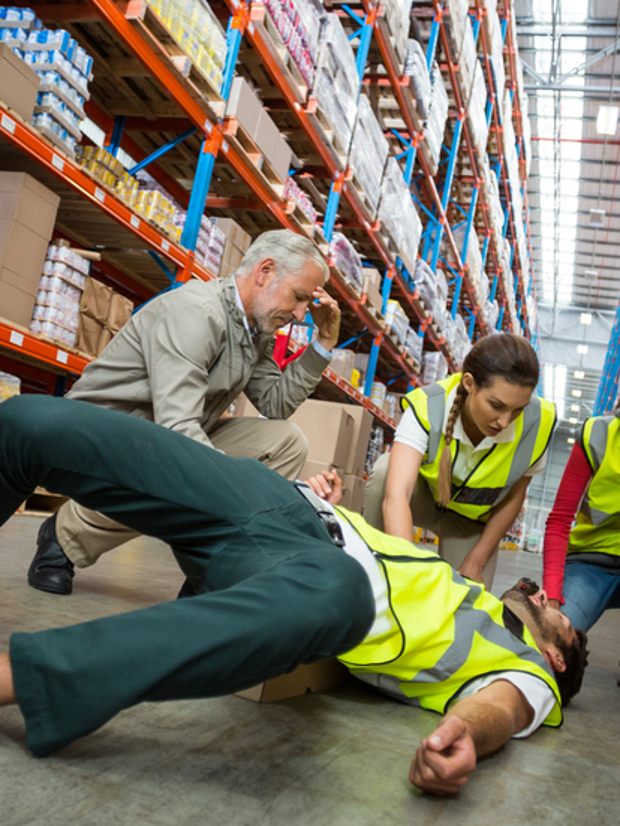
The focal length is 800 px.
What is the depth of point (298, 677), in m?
1.968
